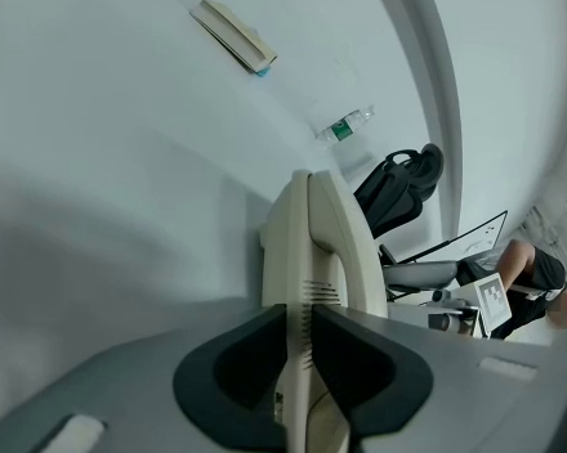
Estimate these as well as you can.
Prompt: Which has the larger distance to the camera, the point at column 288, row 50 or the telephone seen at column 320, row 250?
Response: The point at column 288, row 50 is farther.

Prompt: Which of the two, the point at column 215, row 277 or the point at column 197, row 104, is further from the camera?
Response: the point at column 197, row 104

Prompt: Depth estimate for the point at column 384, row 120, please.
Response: Estimated at 38.2 inches.

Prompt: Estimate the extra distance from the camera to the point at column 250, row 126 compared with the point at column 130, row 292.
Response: Depth difference is 7.8 inches.

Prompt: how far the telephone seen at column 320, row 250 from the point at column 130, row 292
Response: It comes to 4.4 inches.

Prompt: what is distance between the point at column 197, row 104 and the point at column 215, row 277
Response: I get 7.8 inches.

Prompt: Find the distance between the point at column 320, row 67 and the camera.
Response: I'd say 28.7 inches.

